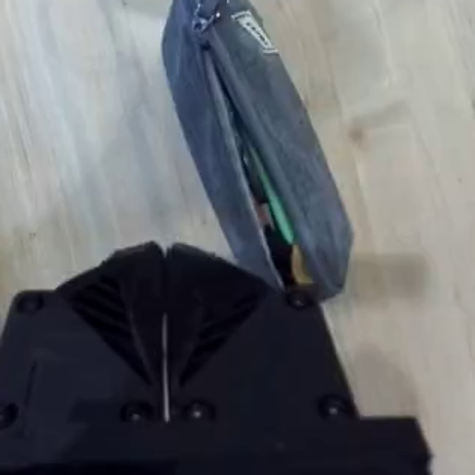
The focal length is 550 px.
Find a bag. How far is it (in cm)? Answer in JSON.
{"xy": [253, 121], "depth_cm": 33.7}
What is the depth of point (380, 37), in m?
0.409
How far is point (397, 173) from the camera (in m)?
0.409
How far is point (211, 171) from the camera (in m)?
0.373
